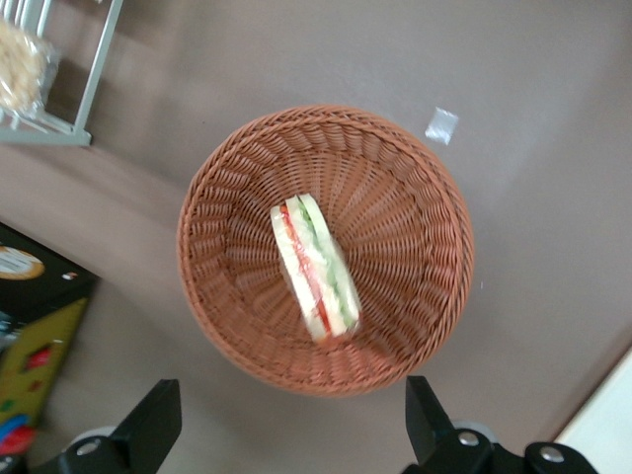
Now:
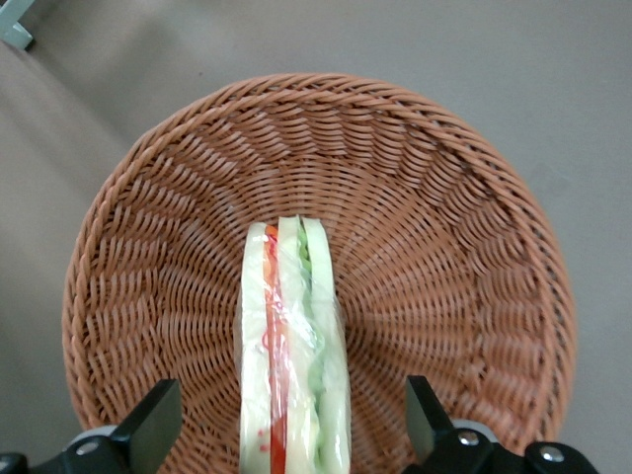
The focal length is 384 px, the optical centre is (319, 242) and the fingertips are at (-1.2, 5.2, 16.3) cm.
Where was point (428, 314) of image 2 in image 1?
[391, 228]
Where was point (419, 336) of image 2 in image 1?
[389, 241]
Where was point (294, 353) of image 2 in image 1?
[317, 270]
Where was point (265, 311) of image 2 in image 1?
[295, 255]
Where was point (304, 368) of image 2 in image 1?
[324, 276]
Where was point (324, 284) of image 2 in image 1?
[323, 231]
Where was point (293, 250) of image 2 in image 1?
[299, 217]
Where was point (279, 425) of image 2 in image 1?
[320, 304]
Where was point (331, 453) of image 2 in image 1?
[347, 309]
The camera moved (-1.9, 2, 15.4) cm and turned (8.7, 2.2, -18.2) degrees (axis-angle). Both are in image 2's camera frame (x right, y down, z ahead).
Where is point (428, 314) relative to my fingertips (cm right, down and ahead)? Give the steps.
Match in image 1: (391, 228)
Lens distortion: small
Without the rotation = (391, 228) rotated by (-8.7, -2.2, 18.2) degrees = (368, 306)
Parallax in x = 368 - 428 = -60 px
Pixels from centre = 368 - 319 = 49 px
Depth = (focal length * move right - pixels from centre * move ahead) / parallax = (384 * (-1.9) - 49 * 15.4) / (-60) = (-729.6 - 754.6) / (-60) = -1484.2 / (-60) = 24.7 cm
Right of the camera = (x - centre x) * depth / focal length = (428 - 319) * 24.7 / 384 = 7.0 cm
Down from the camera = (y - centre y) * depth / focal length = (314 - 242) * 24.7 / 384 = 4.6 cm
From the fingertips = (right, down, depth) - fingertips = (7.0, 4.6, 24.7) - (-1.2, 5.2, 16.3) = (8.2, -0.6, 8.4) cm
Between the fingers? no
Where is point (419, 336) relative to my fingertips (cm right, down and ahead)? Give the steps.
Match in image 1: (389, 241)
Lens distortion: small
Without the rotation = (389, 241) rotated by (-8.7, -2.2, 18.2) degrees = (363, 319)
Parallax in x = 363 - 419 = -56 px
Pixels from centre = 363 - 319 = 44 px
Depth = (focal length * move right - pixels from centre * move ahead) / parallax = (384 * (-1.9) - 44 * 15.4) / (-56) = (-729.6 - 677.6) / (-56) = -1407.2 / (-56) = 25.1 cm
Right of the camera = (x - centre x) * depth / focal length = (419 - 319) * 25.1 / 384 = 6.5 cm
Down from the camera = (y - centre y) * depth / focal length = (336 - 242) * 25.1 / 384 = 6.1 cm
From the fingertips = (right, down, depth) - fingertips = (6.5, 6.1, 25.1) - (-1.2, 5.2, 16.3) = (7.7, 0.9, 8.8) cm
Between the fingers? no
